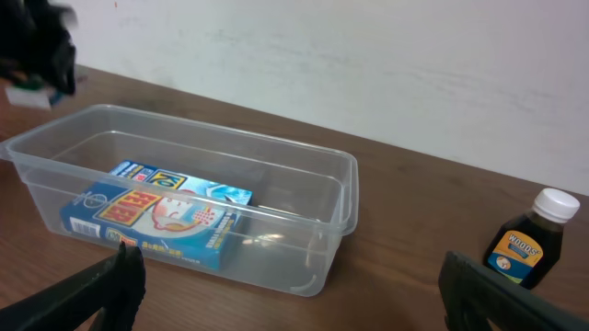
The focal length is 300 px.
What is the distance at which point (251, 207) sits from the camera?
224mm

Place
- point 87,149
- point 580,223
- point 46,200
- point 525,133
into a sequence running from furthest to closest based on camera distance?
point 525,133
point 580,223
point 87,149
point 46,200

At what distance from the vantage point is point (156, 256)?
11.20 inches

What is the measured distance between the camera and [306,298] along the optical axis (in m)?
0.275

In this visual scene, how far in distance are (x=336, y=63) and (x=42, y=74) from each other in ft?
1.484

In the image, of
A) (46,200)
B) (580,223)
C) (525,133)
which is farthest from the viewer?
(525,133)

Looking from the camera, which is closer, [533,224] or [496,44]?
[533,224]

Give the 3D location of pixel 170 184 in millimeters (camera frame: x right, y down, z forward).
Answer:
(-137, 23, 337)

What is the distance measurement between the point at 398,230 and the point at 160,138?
319 millimetres

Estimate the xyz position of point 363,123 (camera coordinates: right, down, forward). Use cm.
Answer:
(14.4, -8.1, 59.8)

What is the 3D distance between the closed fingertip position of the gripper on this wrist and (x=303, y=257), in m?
0.156

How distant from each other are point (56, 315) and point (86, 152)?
1.081ft

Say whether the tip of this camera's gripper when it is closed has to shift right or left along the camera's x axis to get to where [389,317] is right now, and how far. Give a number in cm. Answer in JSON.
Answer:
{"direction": "right", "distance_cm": 8.9}

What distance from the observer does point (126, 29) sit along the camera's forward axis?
0.690 m

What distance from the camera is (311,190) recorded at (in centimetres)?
35.5

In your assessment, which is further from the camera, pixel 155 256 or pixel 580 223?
pixel 580 223

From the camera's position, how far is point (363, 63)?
544 mm

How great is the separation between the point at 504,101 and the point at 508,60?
0.067 meters

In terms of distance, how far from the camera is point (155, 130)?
368 mm

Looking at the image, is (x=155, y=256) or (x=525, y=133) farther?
(x=525, y=133)

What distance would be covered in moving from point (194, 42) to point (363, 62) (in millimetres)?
363

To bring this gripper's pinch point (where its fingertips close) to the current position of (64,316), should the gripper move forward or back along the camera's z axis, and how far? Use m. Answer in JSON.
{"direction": "back", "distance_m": 0.032}

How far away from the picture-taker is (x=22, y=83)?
1.336ft

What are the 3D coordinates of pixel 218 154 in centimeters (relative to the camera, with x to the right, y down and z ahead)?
(-8.9, -1.2, 36.2)

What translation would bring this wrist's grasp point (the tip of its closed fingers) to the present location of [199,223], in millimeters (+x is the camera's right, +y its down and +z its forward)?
(-79, 16, 161)

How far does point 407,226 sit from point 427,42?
313 millimetres

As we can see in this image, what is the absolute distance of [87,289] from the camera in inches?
2.75
